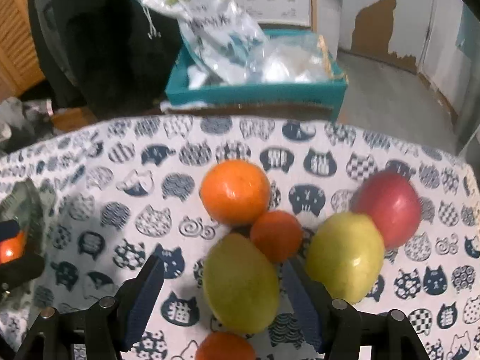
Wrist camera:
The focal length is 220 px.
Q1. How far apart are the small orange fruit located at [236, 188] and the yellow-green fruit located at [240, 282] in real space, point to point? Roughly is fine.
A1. I'd say 3 inches.

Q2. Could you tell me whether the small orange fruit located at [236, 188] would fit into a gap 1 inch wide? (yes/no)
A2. no

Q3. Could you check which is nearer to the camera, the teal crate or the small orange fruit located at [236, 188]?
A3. The small orange fruit sits closer.

